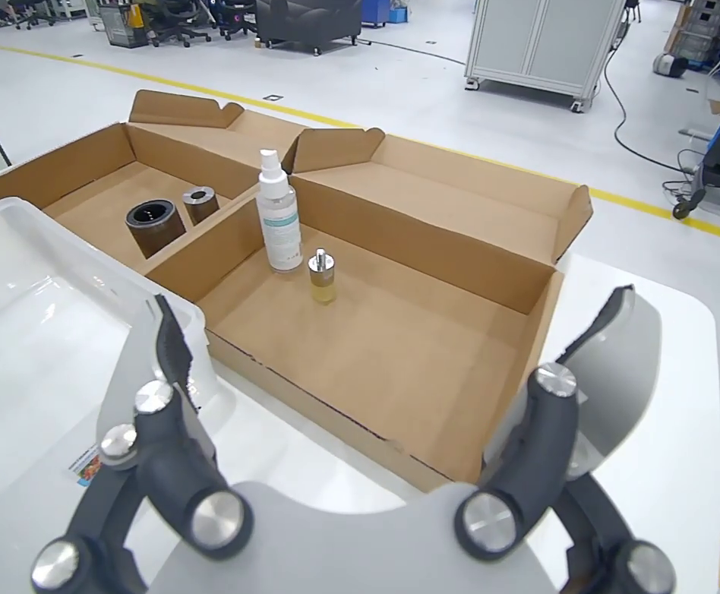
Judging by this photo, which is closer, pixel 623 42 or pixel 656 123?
pixel 656 123

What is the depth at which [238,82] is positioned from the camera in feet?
9.168

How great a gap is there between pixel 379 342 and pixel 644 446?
0.806ft

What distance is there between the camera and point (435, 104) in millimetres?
2550

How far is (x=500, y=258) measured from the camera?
1.183 ft

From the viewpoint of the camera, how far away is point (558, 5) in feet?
7.275

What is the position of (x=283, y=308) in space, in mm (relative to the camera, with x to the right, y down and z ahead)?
(-84, 12, 390)

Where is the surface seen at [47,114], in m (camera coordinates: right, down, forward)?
(-2.086, -1.204, 2.258)

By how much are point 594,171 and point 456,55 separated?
8.776 feet

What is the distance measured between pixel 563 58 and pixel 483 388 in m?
3.073

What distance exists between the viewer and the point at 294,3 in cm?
316.2

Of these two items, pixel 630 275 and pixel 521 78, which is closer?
pixel 630 275

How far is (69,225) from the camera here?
47.8 cm

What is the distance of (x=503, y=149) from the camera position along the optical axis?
6.669ft

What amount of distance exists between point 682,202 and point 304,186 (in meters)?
1.930

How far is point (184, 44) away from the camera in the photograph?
11.853ft
